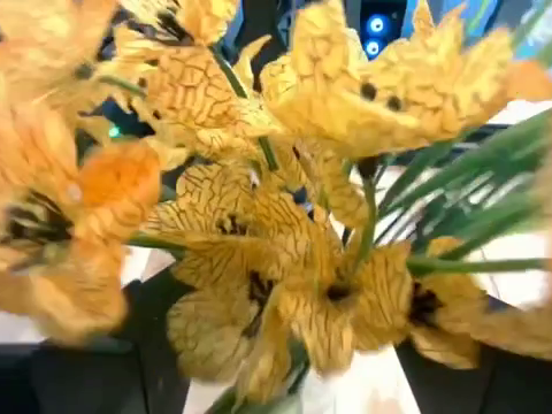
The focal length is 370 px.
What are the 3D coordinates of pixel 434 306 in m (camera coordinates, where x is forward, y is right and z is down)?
(0.078, 0.033, 0.021)

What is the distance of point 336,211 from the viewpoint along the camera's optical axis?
0.09 m

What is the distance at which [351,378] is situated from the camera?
316 mm

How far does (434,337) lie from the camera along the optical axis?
77mm

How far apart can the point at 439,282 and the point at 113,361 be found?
0.07 m

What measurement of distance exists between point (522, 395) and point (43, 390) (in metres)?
0.06

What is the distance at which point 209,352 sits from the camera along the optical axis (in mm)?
85

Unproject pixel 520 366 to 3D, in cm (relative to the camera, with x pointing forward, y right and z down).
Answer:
(5.8, 3.7, 2.4)

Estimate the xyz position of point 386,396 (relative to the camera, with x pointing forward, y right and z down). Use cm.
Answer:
(30.7, 9.0, 15.4)

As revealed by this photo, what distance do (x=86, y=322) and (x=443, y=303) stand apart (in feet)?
0.22

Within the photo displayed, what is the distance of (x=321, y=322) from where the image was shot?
0.08 m

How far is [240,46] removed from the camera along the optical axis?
37.9 centimetres

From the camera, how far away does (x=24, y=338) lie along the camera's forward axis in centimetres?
34.5

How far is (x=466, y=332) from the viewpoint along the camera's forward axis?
67 mm

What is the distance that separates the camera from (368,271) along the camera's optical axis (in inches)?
3.44
